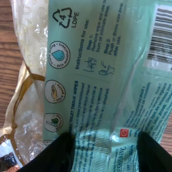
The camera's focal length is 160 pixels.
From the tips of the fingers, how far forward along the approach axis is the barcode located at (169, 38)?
0.007 meters
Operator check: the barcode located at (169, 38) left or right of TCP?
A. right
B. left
A.
